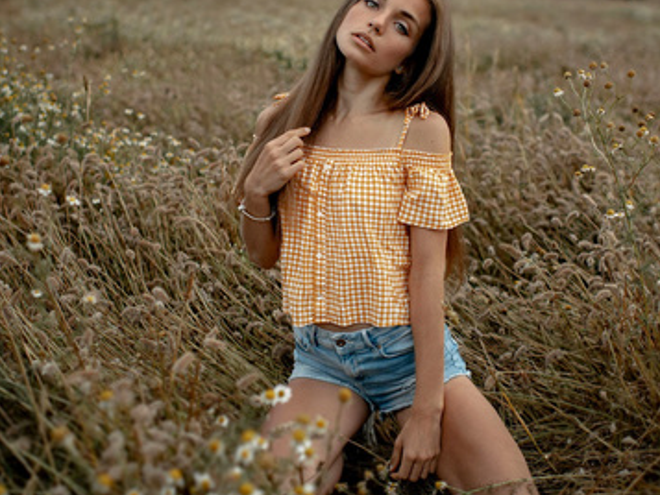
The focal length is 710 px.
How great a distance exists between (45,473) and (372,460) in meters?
1.24

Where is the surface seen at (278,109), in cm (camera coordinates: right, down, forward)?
(-21, -56, 286)

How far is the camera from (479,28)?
50.0 ft

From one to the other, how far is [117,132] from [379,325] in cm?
275

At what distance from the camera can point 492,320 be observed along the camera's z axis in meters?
3.51

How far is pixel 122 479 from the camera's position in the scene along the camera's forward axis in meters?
1.80

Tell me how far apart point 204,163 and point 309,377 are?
2.11 metres

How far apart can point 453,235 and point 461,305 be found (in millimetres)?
823

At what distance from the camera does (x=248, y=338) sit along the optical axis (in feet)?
11.3

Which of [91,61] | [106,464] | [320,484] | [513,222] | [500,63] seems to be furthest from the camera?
[500,63]

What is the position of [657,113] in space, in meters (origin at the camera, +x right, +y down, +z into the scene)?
(2.98, -1.22, 6.18)

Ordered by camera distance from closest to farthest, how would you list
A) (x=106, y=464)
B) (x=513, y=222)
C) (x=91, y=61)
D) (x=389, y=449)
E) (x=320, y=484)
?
(x=106, y=464), (x=320, y=484), (x=389, y=449), (x=513, y=222), (x=91, y=61)

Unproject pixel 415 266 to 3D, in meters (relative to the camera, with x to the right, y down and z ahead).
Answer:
(0.30, 0.07, 2.51)

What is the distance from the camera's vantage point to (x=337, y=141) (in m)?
2.68

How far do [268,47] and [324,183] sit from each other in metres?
7.10

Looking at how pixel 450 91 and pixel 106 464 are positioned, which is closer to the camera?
pixel 106 464

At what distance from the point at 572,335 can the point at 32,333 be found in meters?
2.15

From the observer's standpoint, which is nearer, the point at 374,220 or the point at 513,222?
the point at 374,220

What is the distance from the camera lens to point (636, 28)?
748 inches

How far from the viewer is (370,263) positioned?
2.56 meters

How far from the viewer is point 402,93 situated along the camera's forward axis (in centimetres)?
261

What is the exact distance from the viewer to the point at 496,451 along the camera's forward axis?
2.42 metres

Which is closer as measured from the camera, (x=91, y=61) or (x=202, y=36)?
(x=91, y=61)
